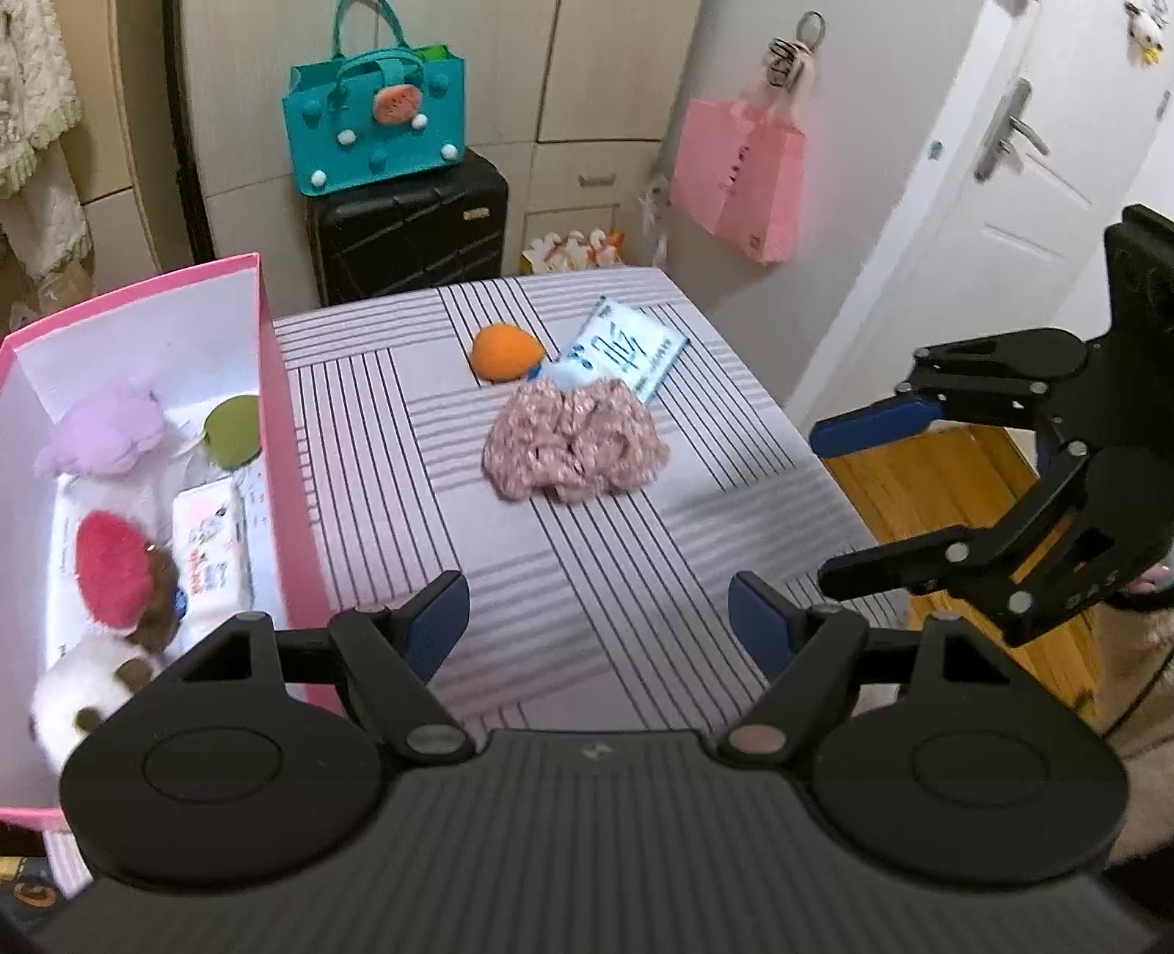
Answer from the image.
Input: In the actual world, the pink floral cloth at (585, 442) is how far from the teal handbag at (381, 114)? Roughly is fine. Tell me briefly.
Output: Straight line: 68 cm.
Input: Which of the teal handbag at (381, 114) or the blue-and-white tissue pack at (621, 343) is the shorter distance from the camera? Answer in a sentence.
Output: The blue-and-white tissue pack is closer to the camera.
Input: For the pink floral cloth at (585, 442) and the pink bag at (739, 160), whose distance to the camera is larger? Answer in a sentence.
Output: The pink bag lies farther out.
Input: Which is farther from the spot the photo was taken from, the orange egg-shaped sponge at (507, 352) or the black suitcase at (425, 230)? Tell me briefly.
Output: the black suitcase
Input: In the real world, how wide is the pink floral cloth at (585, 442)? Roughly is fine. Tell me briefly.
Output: Looks like 7 cm.
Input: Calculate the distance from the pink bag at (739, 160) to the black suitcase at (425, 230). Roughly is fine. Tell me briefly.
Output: About 58 cm, straight-line.
